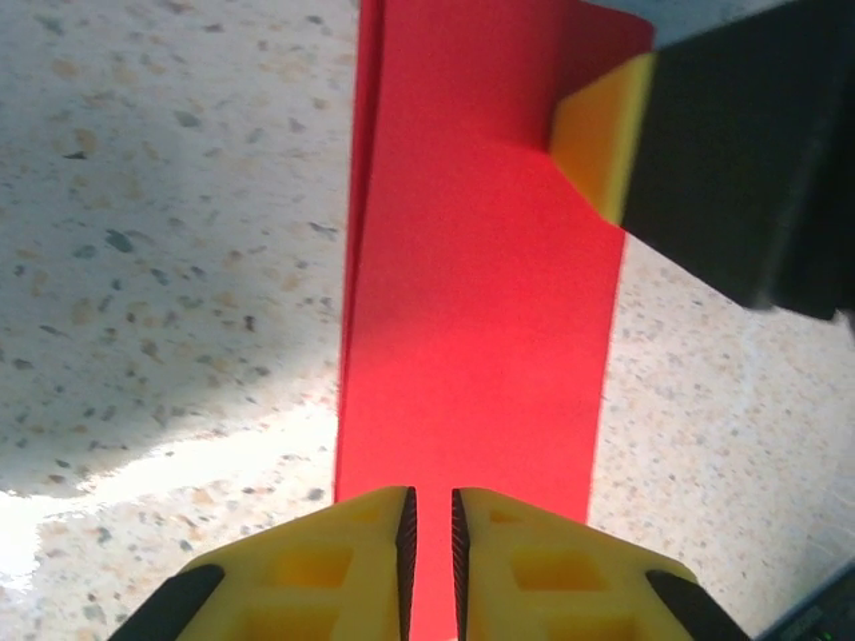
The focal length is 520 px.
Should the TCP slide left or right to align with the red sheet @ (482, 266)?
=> Right, that's it.
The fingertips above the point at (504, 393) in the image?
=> No.
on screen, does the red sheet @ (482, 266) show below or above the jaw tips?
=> The red sheet @ (482, 266) appears above the jaw tips in the shot.
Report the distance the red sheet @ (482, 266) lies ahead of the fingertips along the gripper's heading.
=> Close to 2.6 in.
